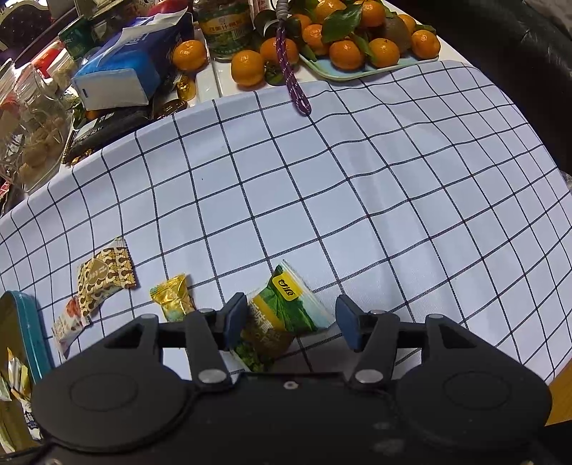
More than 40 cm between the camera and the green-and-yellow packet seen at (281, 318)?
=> no
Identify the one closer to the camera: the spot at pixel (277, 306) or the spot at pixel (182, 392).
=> the spot at pixel (182, 392)
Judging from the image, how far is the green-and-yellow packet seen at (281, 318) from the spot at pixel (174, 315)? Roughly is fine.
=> ~7 cm
